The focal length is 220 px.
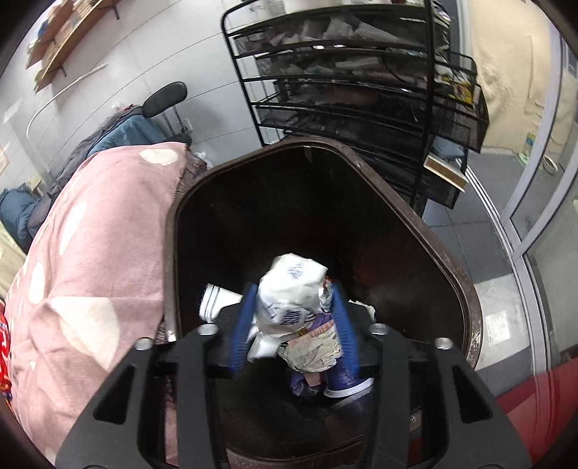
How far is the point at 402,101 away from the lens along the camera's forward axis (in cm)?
34.2

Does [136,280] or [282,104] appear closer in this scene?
[136,280]

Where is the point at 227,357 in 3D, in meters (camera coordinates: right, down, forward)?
(-0.022, 0.042, 0.065)

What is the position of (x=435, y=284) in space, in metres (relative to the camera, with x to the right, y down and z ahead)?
(0.107, 0.039, 0.139)

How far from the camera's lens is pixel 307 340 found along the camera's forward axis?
125 millimetres

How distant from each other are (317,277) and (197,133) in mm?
1350

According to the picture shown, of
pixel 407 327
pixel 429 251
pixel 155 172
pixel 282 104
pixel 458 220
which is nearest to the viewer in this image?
pixel 429 251

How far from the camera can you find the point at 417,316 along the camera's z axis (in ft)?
0.569

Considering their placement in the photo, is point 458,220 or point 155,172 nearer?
point 155,172

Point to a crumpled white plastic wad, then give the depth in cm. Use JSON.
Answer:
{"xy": [289, 306], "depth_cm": 10.8}

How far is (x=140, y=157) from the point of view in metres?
0.264

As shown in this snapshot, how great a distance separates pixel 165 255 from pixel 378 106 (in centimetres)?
44.7

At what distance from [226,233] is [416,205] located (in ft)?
1.361

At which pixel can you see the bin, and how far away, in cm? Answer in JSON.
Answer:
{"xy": [448, 259], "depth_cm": 12.8}

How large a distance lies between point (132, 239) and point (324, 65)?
17.46 inches

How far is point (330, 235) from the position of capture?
35.2cm

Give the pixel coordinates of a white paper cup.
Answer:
(216, 303)

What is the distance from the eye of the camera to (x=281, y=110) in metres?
0.554

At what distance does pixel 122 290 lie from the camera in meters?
0.135

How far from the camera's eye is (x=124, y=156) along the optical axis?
0.255 meters

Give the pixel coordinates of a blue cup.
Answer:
(343, 378)
